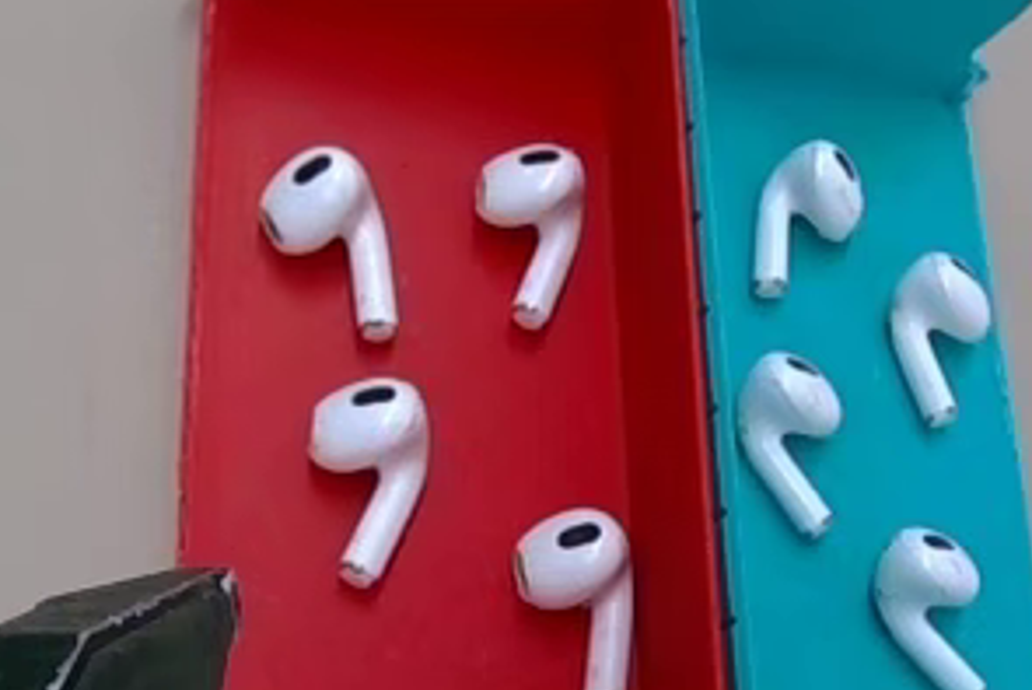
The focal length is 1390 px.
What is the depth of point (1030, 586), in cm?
24.5
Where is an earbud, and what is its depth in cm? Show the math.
Pixel: (320, 204)
Edge pixels: (282, 168), (394, 284)
Size in the image = √((394 - 282)² + (284 - 168)²) = 161 px
Physical size ≈ 2.5 cm
Distance = focal length × physical size / size in the image = 1390 × 2.5 / 161 = 21.6 cm
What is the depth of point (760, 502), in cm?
23.5
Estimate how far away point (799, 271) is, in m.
0.25
